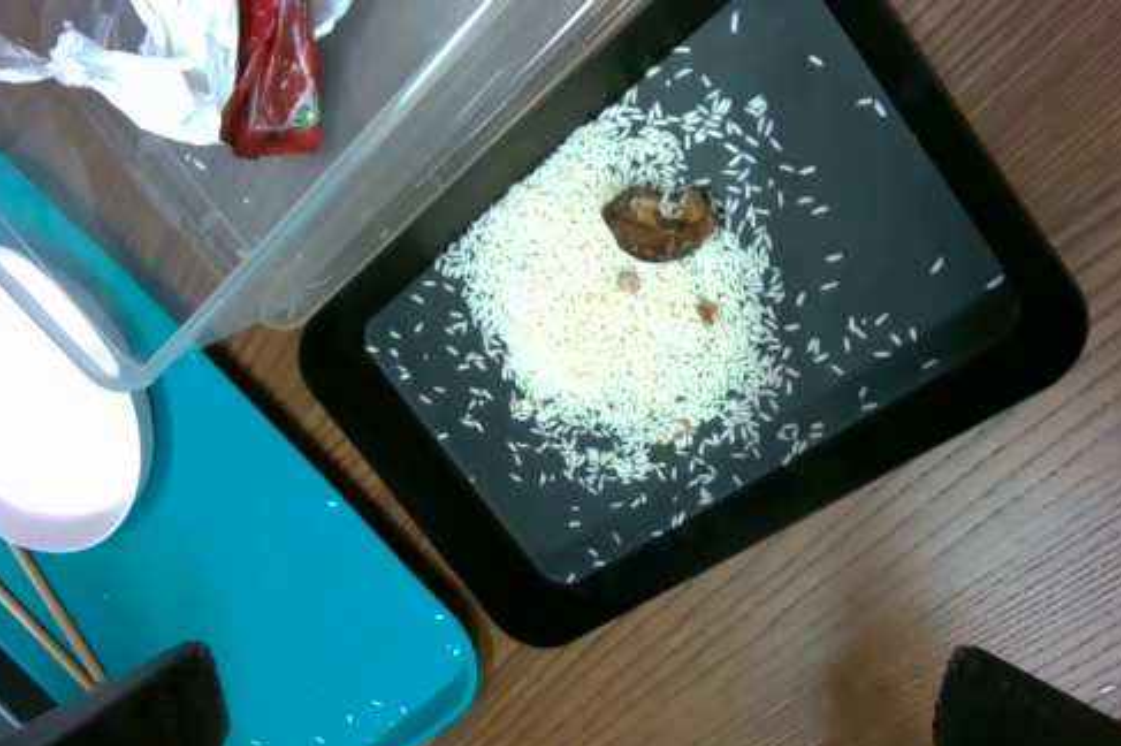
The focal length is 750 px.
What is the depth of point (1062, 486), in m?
0.301
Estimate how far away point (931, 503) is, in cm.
31.8
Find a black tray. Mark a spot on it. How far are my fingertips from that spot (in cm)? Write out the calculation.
Where the fingertips would meet: pixel (574, 686), depth ~ 9.5 cm
Black tray: pixel (1004, 344), depth ~ 28.7 cm
Forward = object depth - fingertip depth = 28.7 - 9.5 = 19.2 cm
Right of the fingertips ~ 16.6 cm
Down from the fingertips ~ -6.1 cm
Distance = sqrt(forward**2 + right**2 + down**2) = sqrt(19.2**2 + 16.6**2 + (-6.1)**2) = 26.1 cm
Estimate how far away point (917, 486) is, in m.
0.318
